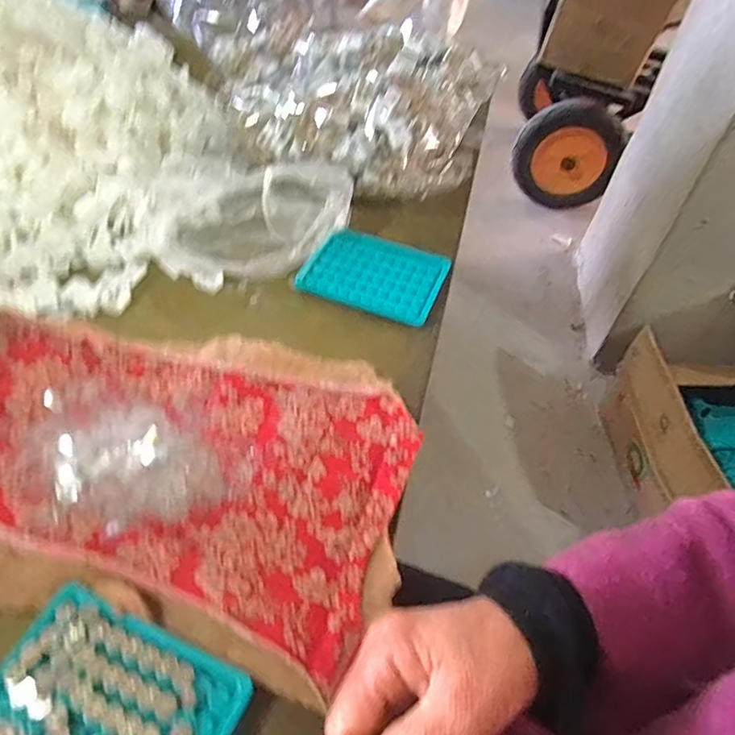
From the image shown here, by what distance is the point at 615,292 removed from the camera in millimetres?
1254

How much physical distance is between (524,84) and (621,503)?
131.0cm

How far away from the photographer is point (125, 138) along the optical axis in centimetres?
56.5

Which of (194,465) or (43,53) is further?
(43,53)

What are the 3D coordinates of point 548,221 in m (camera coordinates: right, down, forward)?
(0.572, -0.462, 1.731)

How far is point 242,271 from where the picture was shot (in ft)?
1.71

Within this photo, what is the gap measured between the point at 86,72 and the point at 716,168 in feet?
3.16

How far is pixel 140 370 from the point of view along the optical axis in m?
0.45

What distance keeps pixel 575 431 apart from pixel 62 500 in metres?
1.12

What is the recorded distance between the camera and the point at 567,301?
4.988 ft

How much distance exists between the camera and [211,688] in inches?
12.02

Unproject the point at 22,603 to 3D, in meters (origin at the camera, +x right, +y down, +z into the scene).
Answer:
(-0.208, 0.142, 0.330)

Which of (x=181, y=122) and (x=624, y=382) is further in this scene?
(x=624, y=382)

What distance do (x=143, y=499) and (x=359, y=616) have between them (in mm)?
167

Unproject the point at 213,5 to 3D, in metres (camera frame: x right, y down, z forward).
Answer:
(-0.194, -0.458, 0.693)

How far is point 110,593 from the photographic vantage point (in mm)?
331

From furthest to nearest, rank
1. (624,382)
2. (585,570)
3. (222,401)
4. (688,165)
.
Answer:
(624,382) → (688,165) → (222,401) → (585,570)

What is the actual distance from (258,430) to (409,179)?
0.31 meters

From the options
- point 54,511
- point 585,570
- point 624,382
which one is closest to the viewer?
point 585,570

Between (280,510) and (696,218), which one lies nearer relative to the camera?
(280,510)

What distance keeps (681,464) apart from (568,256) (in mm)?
844

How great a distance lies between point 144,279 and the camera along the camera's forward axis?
0.52m

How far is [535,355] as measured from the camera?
54.73 inches
